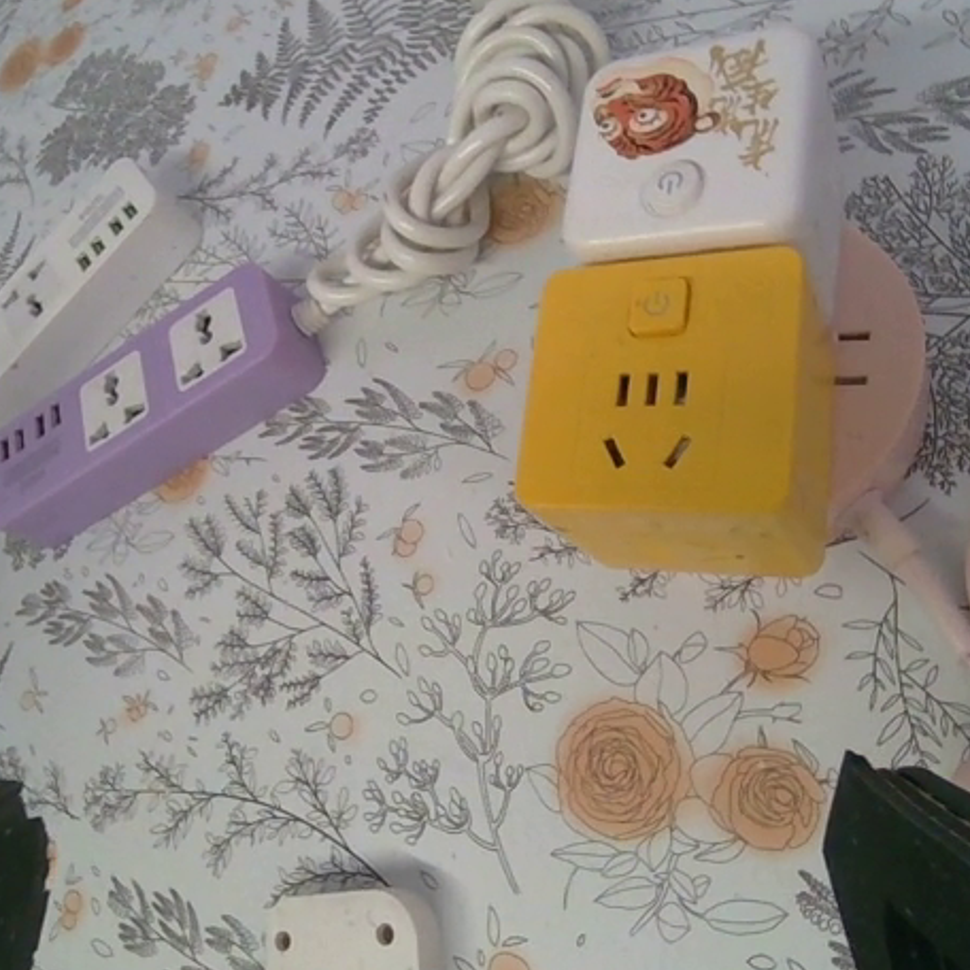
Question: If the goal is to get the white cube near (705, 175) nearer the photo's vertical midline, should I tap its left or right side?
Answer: right

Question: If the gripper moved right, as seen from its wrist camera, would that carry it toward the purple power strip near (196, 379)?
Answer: no

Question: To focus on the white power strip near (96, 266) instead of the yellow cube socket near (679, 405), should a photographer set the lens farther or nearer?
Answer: farther

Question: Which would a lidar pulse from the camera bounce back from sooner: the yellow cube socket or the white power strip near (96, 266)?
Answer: the yellow cube socket

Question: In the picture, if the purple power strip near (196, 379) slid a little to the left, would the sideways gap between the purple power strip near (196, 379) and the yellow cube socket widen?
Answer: yes

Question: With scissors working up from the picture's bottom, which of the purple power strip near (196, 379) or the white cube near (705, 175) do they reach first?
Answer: the purple power strip

